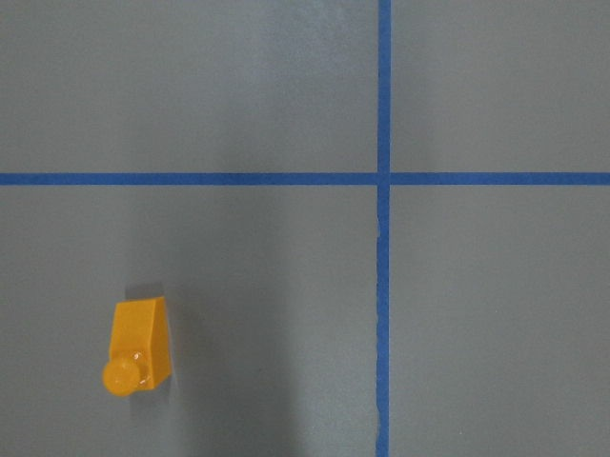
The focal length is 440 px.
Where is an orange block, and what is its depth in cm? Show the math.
Pixel: (138, 366)
Endpoints: (130, 301), (138, 389)
Size in pixels = √((138 - 130)² + (389 - 301)²) = 88 px
True size ≈ 6.5 cm
Depth = focal length · true size / size in pixels = 440 · 6.5 / 88 = 32.5 cm
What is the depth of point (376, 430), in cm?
34.5
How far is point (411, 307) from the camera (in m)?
0.346
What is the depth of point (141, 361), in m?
0.312
